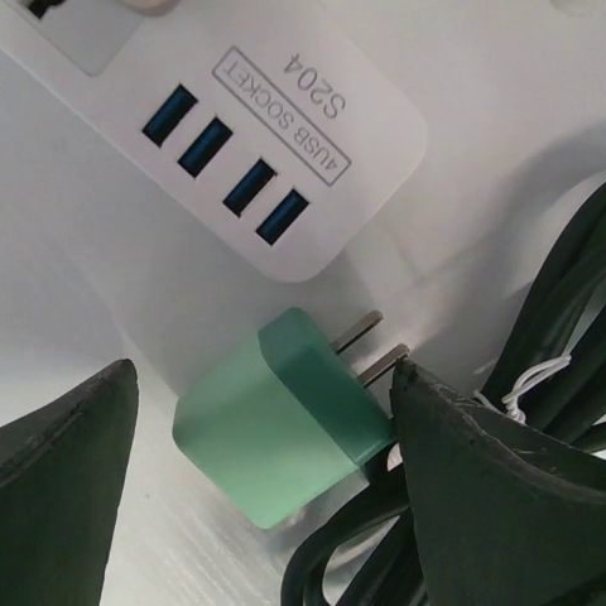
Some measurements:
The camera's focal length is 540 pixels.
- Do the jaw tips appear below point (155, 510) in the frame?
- No.
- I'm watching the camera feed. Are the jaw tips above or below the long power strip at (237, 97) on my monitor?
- In the picture, the jaw tips are below the long power strip at (237, 97).
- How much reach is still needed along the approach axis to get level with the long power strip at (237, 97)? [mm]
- Around 20 millimetres to go.
